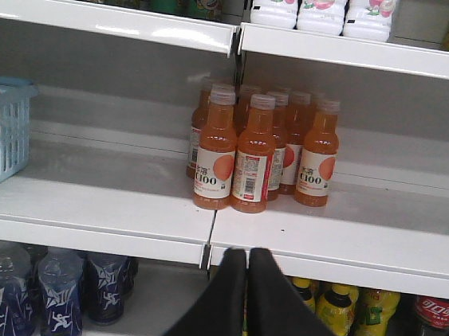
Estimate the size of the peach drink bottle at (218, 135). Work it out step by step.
Physical span ≈ 20.0 cm
Edge pixels: (209, 209), (224, 89)
Span in the image = √((224 − 209)² + (209 − 89)²) = 121 px
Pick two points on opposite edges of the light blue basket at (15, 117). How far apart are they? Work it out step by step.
Physical span ≈ 16.5 cm
Edge pixels: (15, 78), (15, 173)
Span in the image = 173 − 78 = 95 px
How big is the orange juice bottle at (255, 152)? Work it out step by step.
Physical span ≈ 19.7 cm
Edge pixels: (247, 211), (263, 95)
Span in the image = √((263 − 247)² + (211 − 95)²) = 117 px
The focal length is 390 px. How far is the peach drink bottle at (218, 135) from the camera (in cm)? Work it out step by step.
Depth = focal length × physical span ÷ span in the image = 390 × 20.0 ÷ 121 = 64.5 cm
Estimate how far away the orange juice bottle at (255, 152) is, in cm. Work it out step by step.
Depth = focal length × physical span ÷ span in the image = 390 × 19.7 ÷ 117 = 65.7 cm
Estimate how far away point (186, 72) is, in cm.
82.0
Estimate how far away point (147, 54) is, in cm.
80.7
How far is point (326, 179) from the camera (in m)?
0.724
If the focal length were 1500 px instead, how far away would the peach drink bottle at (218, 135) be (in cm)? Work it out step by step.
Depth = focal length × physical span ÷ span in the image = 1500 × 20.0 ÷ 121 = 247.9 cm
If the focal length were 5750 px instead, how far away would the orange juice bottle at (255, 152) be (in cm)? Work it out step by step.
Depth = focal length × physical span ÷ span in the image = 5750 × 19.7 ÷ 117 = 968.2 cm
